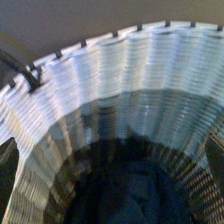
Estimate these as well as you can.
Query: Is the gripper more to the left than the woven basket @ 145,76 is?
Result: yes
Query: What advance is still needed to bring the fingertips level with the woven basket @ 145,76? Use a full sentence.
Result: In the gripper's forward direction, the gap from the tips to the woven basket @ 145,76 measures 23.5 centimeters.
